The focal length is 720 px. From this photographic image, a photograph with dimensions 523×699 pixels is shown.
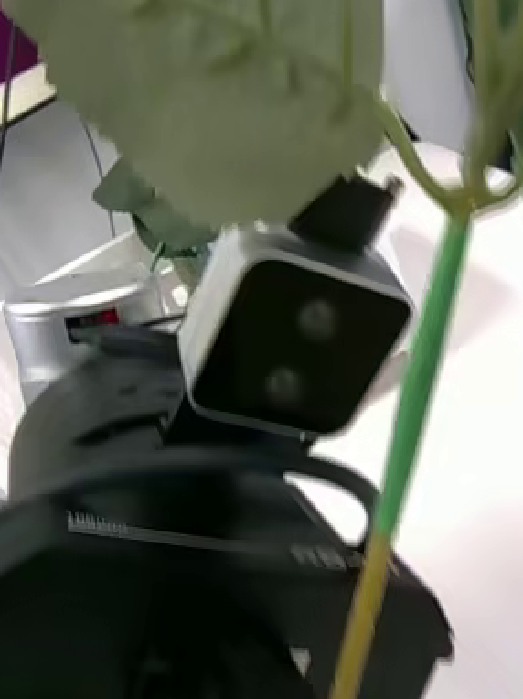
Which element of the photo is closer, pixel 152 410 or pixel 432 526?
pixel 152 410

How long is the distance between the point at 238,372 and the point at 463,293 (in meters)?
0.524

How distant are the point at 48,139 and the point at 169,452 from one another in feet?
6.598

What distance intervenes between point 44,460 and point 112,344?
66mm

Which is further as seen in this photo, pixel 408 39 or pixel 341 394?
pixel 408 39

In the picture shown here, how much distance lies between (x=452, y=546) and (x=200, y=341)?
1.112 feet

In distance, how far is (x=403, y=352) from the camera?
59.1cm

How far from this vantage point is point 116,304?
0.271m

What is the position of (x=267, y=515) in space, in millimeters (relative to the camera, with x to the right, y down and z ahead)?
(2, 40, 173)

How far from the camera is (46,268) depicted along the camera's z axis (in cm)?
213.9

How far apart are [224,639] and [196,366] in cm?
5.5

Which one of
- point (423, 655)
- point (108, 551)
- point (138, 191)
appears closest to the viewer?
point (108, 551)

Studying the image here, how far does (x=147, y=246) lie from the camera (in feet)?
2.179

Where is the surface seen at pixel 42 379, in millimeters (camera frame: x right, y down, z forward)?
(-81, 12, 271)

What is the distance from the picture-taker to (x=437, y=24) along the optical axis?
7.058ft

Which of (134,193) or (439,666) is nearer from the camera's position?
(439,666)

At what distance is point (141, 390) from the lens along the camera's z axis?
0.215 metres

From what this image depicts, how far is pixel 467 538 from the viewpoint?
0.431 m

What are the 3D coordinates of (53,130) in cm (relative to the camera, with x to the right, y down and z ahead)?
(-55.3, -58.1, 200.7)

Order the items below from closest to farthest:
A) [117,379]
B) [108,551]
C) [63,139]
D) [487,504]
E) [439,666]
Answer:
[108,551] < [117,379] < [439,666] < [487,504] < [63,139]

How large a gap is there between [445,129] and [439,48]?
23.8 cm

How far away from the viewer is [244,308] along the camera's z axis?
137 millimetres

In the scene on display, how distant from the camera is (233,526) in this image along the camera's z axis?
160 millimetres
